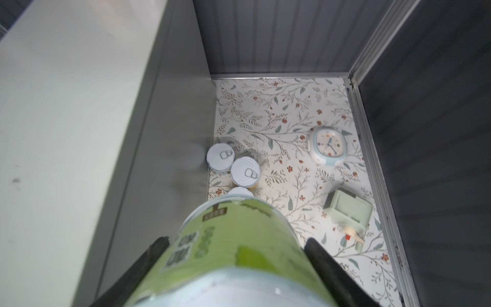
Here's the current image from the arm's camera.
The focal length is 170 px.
Prompt: How far is the pale green box near x=348, y=210 from me, looking through this camera?
Response: 38.7 cm.

Prompt: How wide is the round clock near x=328, y=144 from the gripper's point of view?
Response: 10.1 cm.

Prompt: Length of the straight line joining the round clock near x=328, y=144 and the pale green box near x=348, y=210?
Response: 16.7 cm.

